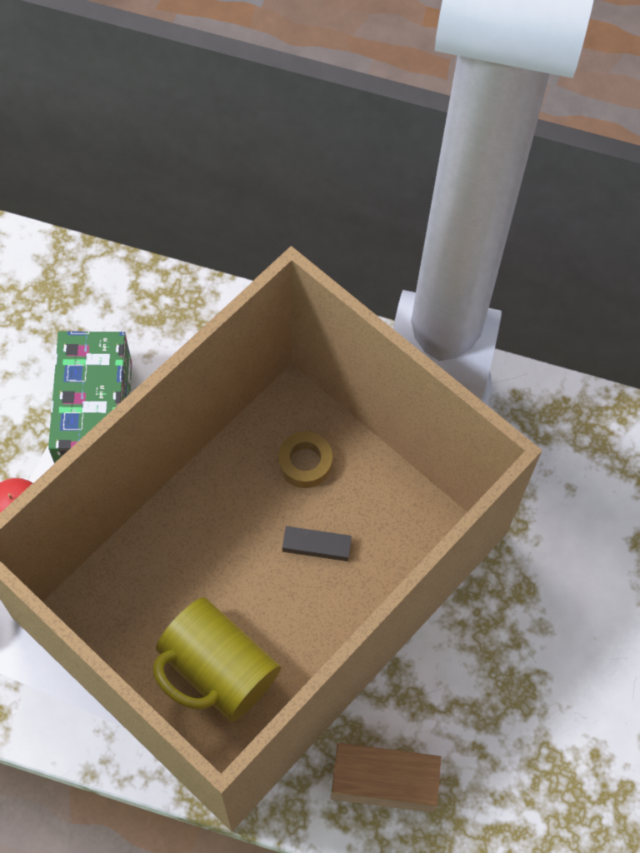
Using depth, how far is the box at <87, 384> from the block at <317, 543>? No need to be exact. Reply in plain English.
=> Taking depth into account, the box at <87, 384> and the block at <317, 543> are 0.3 metres apart.
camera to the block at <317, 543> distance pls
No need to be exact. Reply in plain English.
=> The block at <317, 543> has a depth from the camera of 1.4 metres.
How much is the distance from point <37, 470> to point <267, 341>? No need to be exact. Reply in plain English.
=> The direct distance between point <37, 470> and point <267, 341> works out to 0.3 metres.
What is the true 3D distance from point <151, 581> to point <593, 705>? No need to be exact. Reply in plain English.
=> The straight-line distance between point <151, 581> and point <593, 705> is 0.4 metres.
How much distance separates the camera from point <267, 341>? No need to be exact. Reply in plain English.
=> Point <267, 341> sits 1.4 metres from the camera.
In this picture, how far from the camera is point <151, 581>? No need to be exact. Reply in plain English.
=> The estimated depth of point <151, 581> from the camera is 1.4 metres.
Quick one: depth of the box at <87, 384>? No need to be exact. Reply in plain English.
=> Looking through the camera, the box at <87, 384> is about 1.4 metres away.
